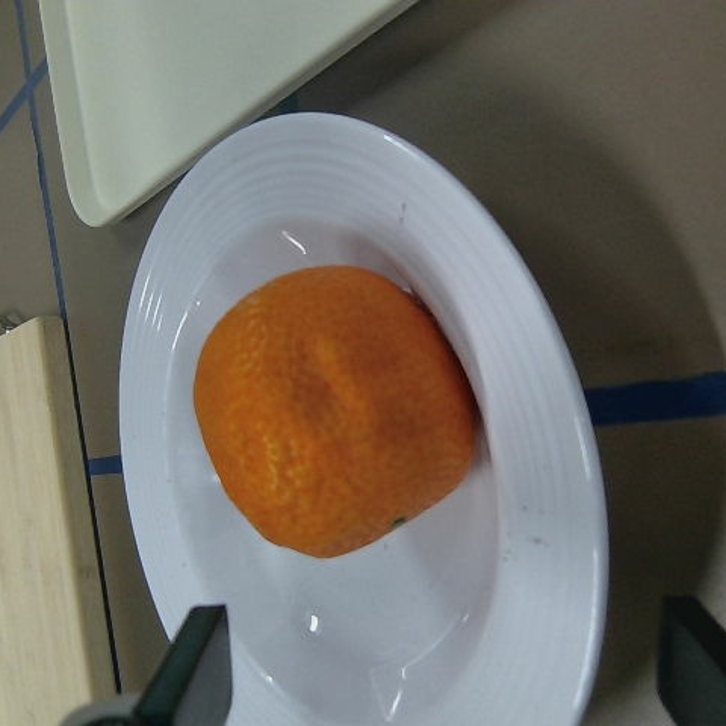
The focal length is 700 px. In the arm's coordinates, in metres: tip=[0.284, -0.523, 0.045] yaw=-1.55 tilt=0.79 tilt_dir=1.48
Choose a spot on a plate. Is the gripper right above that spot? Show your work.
Plate: at (463, 619)
Where the gripper would land: (488, 594)
Offset right in the picture ≈ -0.020 m
Offset up in the picture ≈ -0.016 m
Picture right, in the arm's axes = (cos(yaw), sin(yaw)) = (cos(-1.55), sin(-1.55)) = (0.021, -1.000)
Picture up, in the arm's axes = (-sin(yaw), cos(yaw)) = (1.000, 0.021)
Move = offset right × picture right + offset up × picture up = -0.020 × (0.021, -1.000) + (-0.016) × (1.000, 0.021) = (-0.016, 0.020) m
Goal = tip + move = (0.284, -0.523) + (-0.016, 0.020) = (0.268, -0.503) m
Length of the move = √((-0.016)² + 0.020²) = 0.026 m
Lined up (within 0.02 m)? 0.026 ≥ 0.02, so no
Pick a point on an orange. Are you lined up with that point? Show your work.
Orange: at (331, 394)
Where the gripper would land: (488, 594)
Offset right in the picture ≈ -0.018 m
Offset up in the picture ≈ 0.051 m
Picture right, in the arm's axes = (cos(yaw), sin(yaw)) = (cos(-1.55), sin(-1.55)) = (0.021, -1.000)
Picture up, in the arm's axes = (-sin(yaw), cos(yaw)) = (1.000, 0.021)
Move = offset right × picture right + offset up × picture up = -0.018 × (0.021, -1.000) + 0.051 × (1.000, 0.021) = (0.051, 0.019) m
Goal = tip + move = (0.284, -0.523) + (0.051, 0.019) = (0.335, -0.504) m
Length of the move = √(0.051² + 0.019²) = 0.054 m
Lined up (within 0.02 m)? 0.054 ≥ 0.02, so no
